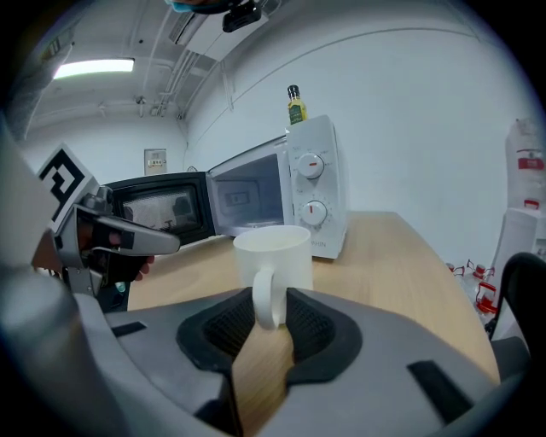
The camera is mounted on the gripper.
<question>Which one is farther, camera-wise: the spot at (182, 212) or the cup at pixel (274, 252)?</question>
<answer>The spot at (182, 212)</answer>
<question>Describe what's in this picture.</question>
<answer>A gripper's dark jaws are at the handle of a white mug on a wooden table, with an open white microwave behind it and a small bottle on top of the microwave.</answer>
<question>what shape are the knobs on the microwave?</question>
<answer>The knobs are round.</answer>
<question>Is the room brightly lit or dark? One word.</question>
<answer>Bright</answer>
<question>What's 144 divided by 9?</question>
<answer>144 divided by 9 is 16.</answer>
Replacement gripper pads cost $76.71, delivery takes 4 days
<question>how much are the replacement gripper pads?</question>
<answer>$76.71</answer>
